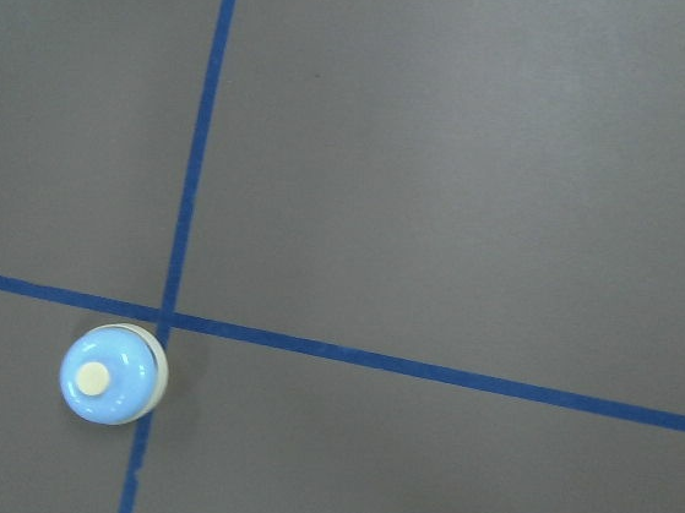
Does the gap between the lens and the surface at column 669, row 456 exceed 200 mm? yes
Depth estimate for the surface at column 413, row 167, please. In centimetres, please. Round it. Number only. 40
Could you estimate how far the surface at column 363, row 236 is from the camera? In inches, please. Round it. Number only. 16
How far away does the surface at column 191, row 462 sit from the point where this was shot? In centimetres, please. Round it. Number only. 39
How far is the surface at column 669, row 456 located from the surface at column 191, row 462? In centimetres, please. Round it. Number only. 31
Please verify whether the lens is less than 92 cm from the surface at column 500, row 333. yes
